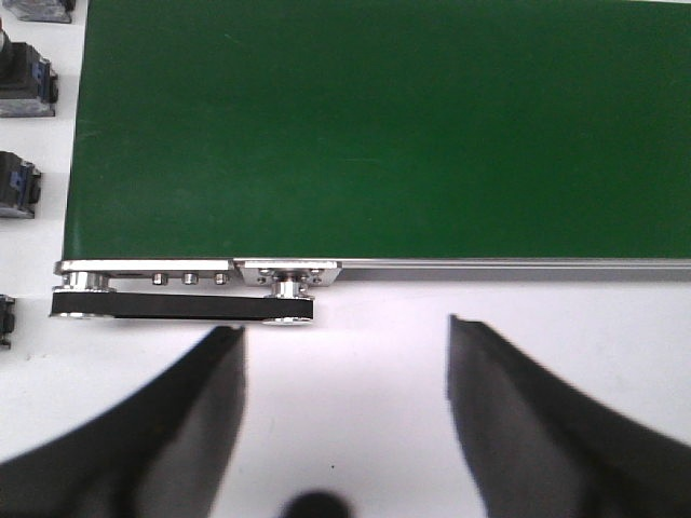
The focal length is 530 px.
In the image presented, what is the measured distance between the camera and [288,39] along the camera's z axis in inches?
10.95

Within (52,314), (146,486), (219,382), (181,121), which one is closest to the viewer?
(146,486)

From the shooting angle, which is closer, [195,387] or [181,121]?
[195,387]

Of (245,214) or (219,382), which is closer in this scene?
(219,382)

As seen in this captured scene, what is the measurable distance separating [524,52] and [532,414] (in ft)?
0.829

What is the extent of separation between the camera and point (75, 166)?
0.832ft

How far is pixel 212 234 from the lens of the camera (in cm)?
25.1

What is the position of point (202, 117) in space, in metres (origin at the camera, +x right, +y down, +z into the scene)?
(-0.072, -0.059, 0.264)

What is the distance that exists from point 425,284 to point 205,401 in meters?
0.250

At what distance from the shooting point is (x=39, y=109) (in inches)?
12.51

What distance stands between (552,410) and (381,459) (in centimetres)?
24.4

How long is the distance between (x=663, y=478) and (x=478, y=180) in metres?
0.217

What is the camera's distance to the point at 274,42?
0.909 feet

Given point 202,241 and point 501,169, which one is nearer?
point 202,241

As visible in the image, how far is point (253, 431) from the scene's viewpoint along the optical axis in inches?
11.79

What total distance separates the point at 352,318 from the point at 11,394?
19.2 cm

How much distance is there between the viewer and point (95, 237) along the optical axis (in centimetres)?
24.5

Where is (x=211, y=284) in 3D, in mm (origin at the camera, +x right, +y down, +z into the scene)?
(-78, 28, 305)

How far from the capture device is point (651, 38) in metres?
0.298

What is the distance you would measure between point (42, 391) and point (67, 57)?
20.3cm

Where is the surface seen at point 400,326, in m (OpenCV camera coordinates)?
(0.032, 0.055, 0.321)

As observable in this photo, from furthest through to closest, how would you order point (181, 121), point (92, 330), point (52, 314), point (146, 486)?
point (92, 330)
point (181, 121)
point (52, 314)
point (146, 486)

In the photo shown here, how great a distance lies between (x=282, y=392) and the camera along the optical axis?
1.003ft
